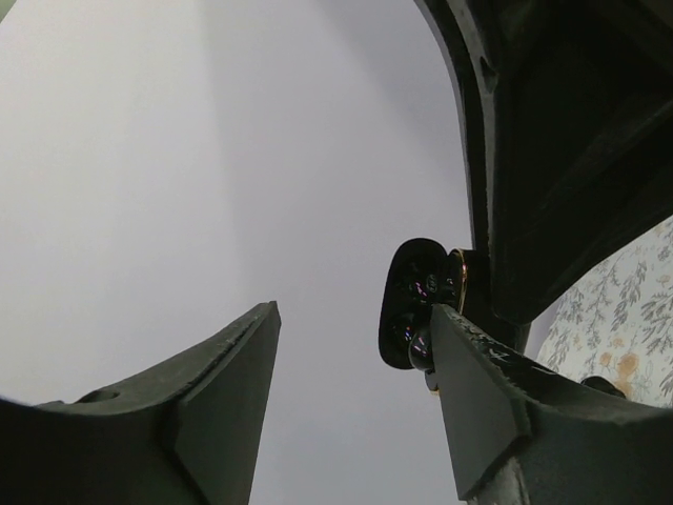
Seen from the wrist camera, the case at (414,289) is offset from the fingertips by 22 mm right.
Along the gripper's pointing direction, the case at (414,289) lies ahead of the fingertips by 15 mm.
